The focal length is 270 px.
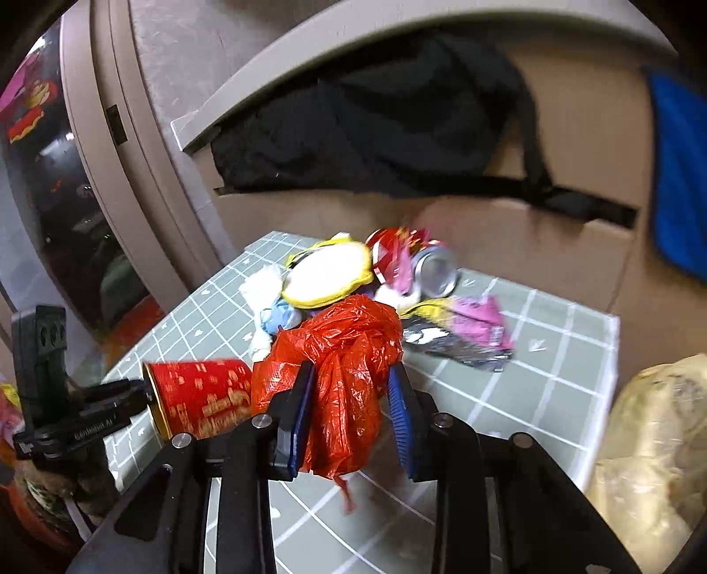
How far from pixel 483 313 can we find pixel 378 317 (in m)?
0.12

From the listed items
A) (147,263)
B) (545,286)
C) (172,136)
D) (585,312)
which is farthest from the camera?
(147,263)

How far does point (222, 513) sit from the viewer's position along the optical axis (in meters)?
0.04

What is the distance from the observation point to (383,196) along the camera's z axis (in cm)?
33.3

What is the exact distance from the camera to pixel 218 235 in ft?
2.58

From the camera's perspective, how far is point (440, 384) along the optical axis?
21.3cm

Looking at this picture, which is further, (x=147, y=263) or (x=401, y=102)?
(x=147, y=263)

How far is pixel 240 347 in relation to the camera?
12.31 inches

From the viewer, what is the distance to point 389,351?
0.12 meters

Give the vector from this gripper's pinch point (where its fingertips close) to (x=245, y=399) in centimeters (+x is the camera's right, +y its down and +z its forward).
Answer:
(-8.2, 3.9, 5.5)

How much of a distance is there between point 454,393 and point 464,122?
238 millimetres

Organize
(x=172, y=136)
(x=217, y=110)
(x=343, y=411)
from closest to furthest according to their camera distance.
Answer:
(x=343, y=411), (x=217, y=110), (x=172, y=136)

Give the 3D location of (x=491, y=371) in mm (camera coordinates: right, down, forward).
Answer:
(120, 63, 206)

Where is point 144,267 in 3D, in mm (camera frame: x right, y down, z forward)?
(-636, -95, 650)

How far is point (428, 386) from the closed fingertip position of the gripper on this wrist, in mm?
114

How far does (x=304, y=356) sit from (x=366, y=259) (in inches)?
7.30

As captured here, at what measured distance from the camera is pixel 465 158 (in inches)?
8.54

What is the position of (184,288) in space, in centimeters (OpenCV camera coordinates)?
(-55.0, -3.4, 77.4)

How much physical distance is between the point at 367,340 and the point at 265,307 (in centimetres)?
21.2

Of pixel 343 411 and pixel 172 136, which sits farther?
pixel 172 136

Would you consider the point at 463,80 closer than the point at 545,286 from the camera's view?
Yes

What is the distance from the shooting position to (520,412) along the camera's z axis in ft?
0.56

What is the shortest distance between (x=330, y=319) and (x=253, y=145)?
425 mm

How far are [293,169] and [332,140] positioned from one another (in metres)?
0.13

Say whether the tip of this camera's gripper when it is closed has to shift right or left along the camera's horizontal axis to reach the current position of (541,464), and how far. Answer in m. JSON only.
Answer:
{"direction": "right", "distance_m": 0.051}

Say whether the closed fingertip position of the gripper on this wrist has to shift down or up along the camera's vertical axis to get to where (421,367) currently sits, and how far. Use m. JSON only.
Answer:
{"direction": "down", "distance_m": 0.024}

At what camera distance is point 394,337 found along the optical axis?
134mm
